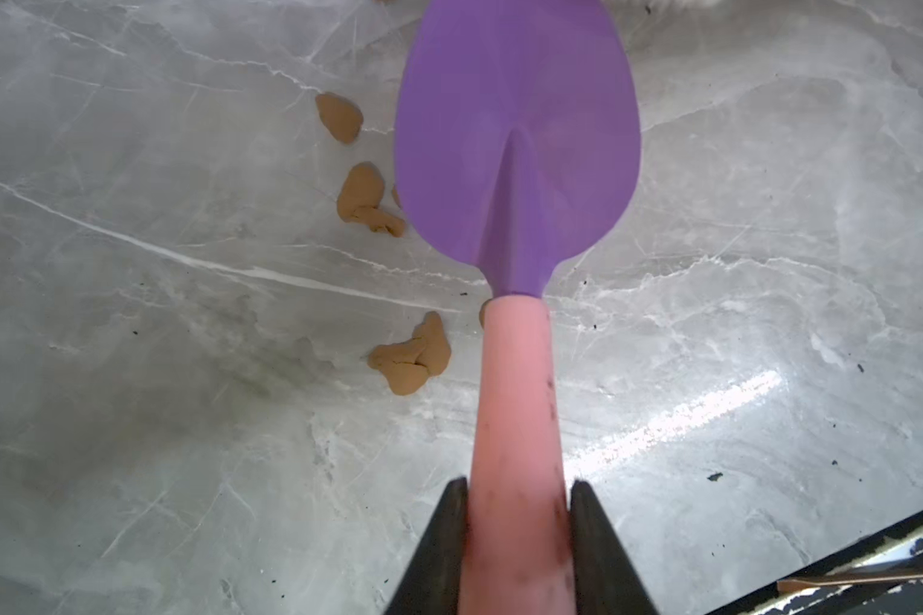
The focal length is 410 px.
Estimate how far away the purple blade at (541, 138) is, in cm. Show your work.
True size ≈ 7.2 cm
Edges: (403, 77), (635, 180)
Size in the image = sqrt((635 - 403)^2 + (180 - 77)^2) = 254 px
Depth = focal length * true size / size in the image = 410 * 7.2 / 254 = 11.6 cm
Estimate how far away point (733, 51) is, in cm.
23.5
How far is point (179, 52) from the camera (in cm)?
23.6
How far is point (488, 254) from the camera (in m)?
0.11
